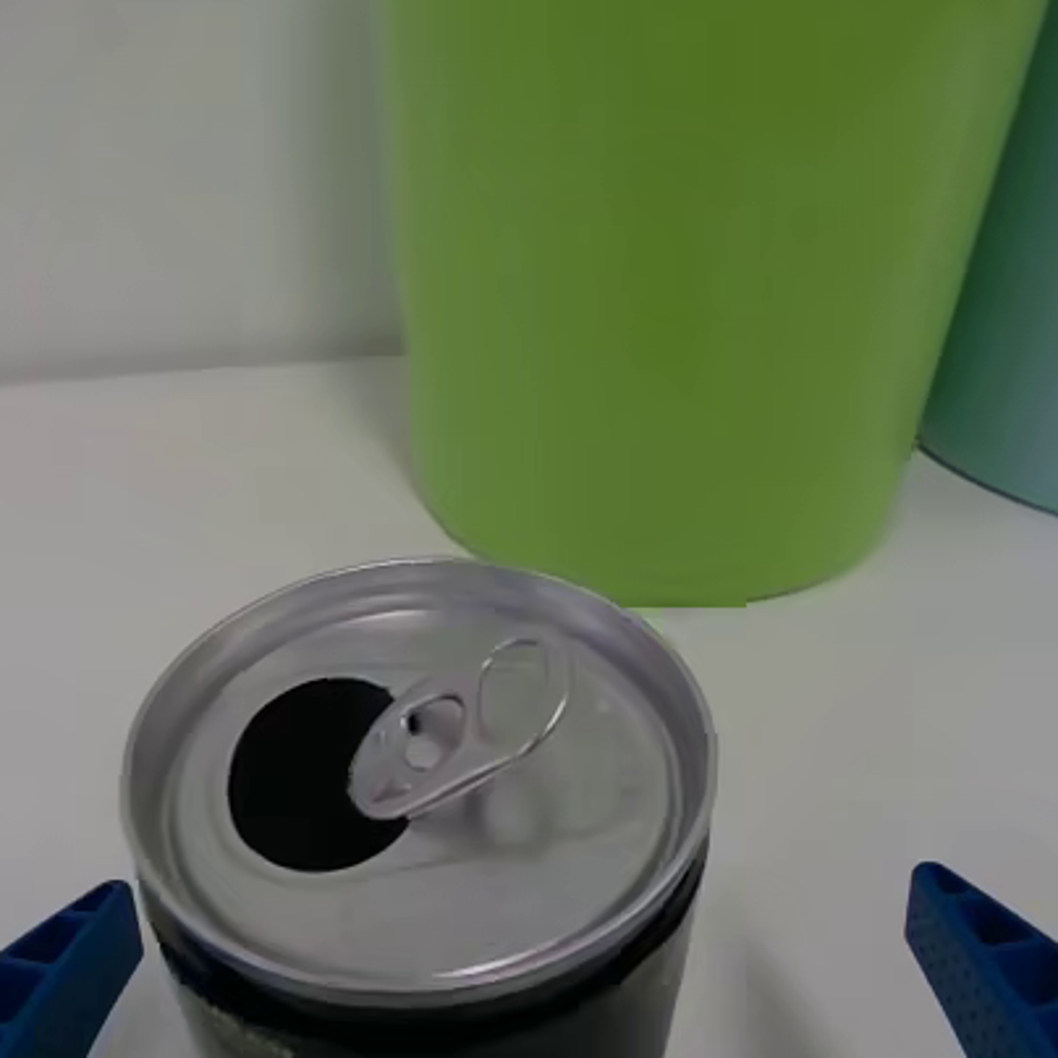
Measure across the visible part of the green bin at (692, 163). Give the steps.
Real size ~ 14.2 cm
Edges: (391, 188), (988, 188)
Apparent size = 988 - 391 = 597 px
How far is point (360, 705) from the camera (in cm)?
10.0
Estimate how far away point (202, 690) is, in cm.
9.9
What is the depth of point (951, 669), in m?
0.27
